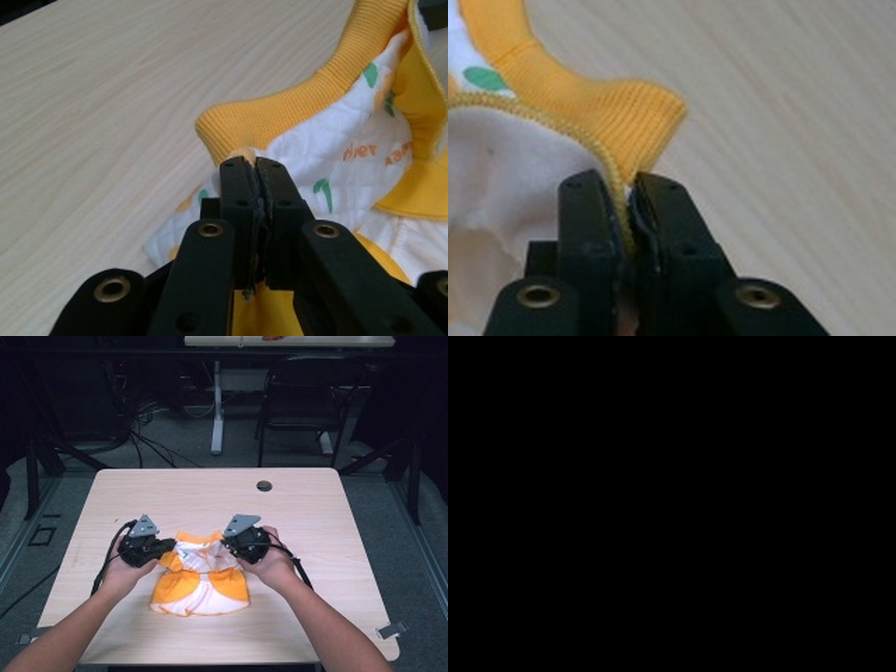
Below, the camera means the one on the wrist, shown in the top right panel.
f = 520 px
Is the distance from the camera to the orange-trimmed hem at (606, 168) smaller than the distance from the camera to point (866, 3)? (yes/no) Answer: yes
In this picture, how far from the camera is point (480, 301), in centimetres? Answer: about 12.3 centimetres
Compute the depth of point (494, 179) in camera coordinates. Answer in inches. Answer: about 3.8 inches
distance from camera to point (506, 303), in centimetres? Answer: about 6.4 centimetres
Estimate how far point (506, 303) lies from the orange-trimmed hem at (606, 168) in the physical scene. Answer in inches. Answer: about 1.4 inches
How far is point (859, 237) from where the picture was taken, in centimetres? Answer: about 27.5 centimetres
